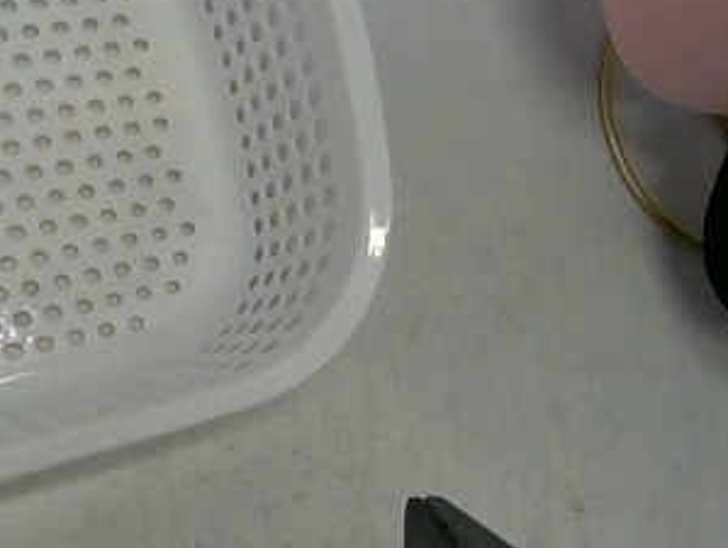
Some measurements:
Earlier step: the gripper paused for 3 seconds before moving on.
(1) I need to know: is the surface at 203,79 nearer the camera than the gold stand near 636,188 is? Reply YES or NO.
Solution: YES
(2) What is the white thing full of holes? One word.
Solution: Basket
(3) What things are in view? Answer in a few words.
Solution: White basket, pink object, gold ring, black object, dark gripper tip, pale surface.
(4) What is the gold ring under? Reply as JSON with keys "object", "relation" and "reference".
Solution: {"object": "gold ring", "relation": "under", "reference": "pink object"}
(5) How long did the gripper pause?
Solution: The gripper paused for 3 seconds.
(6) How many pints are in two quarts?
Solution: There are four pints in two quarts.
